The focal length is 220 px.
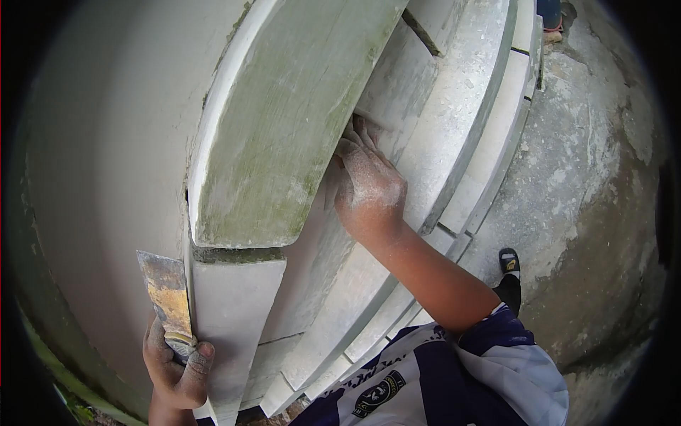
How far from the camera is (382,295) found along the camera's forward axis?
1.210 feet

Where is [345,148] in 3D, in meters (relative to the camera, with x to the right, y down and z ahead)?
(0.005, -0.064, 0.204)

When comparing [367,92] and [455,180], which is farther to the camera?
[455,180]

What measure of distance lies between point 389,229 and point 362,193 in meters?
0.05

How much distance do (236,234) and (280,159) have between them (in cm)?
5.3

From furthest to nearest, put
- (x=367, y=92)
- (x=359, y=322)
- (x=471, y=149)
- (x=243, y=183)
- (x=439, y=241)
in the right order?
(x=439, y=241)
(x=359, y=322)
(x=471, y=149)
(x=367, y=92)
(x=243, y=183)

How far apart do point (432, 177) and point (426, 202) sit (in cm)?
3.8

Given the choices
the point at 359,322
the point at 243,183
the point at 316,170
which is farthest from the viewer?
the point at 359,322

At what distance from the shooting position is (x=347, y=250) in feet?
1.21

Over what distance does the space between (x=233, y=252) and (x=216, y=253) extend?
0.045 feet

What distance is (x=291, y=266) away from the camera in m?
0.30

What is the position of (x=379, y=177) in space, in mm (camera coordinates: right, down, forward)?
(37, -36, 206)

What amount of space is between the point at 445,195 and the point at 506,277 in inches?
36.08

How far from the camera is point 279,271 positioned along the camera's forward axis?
0.551 ft

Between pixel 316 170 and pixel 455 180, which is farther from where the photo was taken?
pixel 455 180

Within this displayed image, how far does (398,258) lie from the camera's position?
0.24m

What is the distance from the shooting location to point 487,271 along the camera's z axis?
1.01 m

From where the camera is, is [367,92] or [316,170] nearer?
[316,170]

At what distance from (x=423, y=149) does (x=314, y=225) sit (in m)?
0.19

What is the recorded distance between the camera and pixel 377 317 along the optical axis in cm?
65.1

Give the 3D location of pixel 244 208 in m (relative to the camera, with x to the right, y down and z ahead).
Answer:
(-0.055, -0.003, 0.116)

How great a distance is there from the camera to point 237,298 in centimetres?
15.3

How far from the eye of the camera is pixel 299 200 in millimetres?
140
